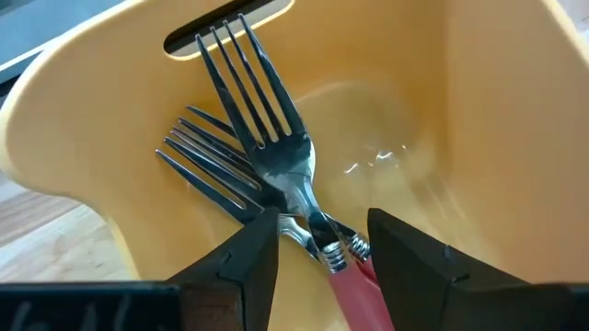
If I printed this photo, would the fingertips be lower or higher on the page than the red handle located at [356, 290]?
higher
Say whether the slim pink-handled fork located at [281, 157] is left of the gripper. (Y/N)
Y
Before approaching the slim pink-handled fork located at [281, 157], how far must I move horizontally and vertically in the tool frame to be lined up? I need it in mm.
16 mm to the left; 21 mm up
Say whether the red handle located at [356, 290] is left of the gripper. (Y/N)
N
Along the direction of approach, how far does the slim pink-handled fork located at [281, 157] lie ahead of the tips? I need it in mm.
around 11 mm
